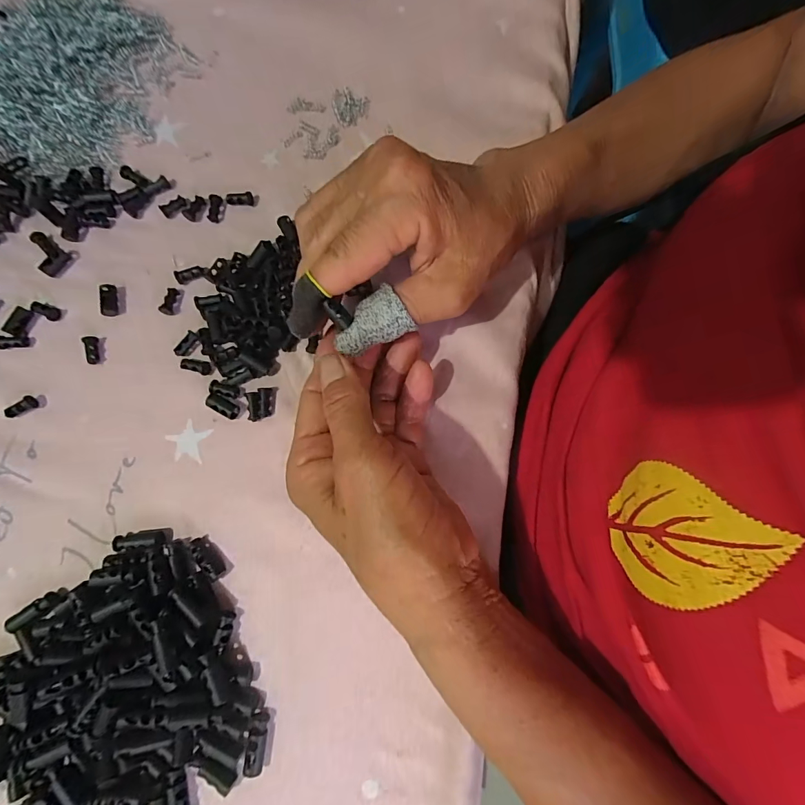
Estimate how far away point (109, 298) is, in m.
0.251
